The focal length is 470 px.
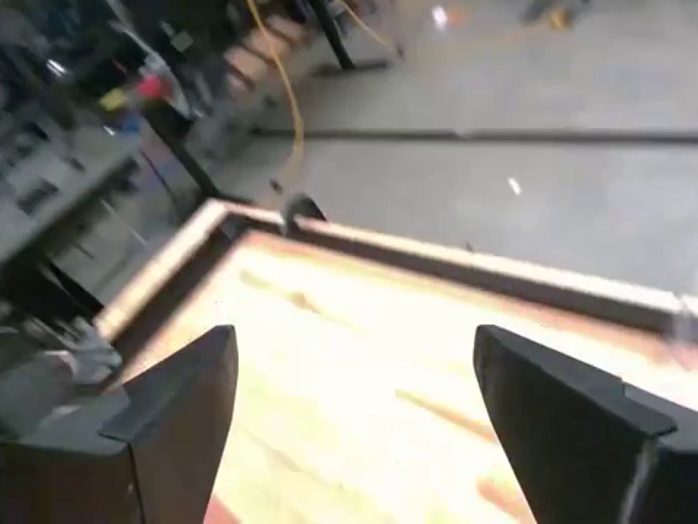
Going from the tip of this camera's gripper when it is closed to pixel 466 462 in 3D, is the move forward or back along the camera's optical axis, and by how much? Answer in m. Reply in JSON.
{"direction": "forward", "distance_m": 0.290}

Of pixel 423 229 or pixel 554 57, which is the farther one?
pixel 554 57

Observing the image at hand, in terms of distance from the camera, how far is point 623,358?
405mm

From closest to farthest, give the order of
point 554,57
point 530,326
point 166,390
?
point 166,390 < point 530,326 < point 554,57

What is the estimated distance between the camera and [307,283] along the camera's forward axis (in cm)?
64.7

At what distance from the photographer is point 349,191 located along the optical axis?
2.439m

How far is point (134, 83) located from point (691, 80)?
8.214ft

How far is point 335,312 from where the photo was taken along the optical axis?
58.7 cm

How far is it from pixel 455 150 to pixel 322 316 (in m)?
1.873

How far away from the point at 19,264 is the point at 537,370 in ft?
3.489

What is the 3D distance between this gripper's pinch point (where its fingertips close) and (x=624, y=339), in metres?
0.387

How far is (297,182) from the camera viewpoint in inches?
107.87

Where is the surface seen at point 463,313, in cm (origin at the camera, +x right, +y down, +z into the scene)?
(11.9, 5.4, 50.5)

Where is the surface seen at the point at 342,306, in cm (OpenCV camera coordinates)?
(-0.9, 5.5, 58.8)

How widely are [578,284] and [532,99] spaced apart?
6.918ft

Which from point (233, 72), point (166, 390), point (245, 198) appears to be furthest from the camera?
point (233, 72)

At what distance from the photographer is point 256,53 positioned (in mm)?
4201

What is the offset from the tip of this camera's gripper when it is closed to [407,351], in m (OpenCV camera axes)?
(0.058, 0.076, 0.391)

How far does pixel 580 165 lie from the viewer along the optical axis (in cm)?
186.1

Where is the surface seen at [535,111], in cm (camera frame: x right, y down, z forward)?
(85.6, -69.4, 222.3)

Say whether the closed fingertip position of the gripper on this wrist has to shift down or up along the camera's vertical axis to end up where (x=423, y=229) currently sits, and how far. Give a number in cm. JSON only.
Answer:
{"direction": "up", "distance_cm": 15.5}

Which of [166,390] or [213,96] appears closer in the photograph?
[166,390]

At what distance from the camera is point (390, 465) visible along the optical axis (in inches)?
16.74

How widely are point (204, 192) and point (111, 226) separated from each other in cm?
100.7

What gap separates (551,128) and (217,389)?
2.266 meters

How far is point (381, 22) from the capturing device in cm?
393.5

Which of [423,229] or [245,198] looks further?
[245,198]
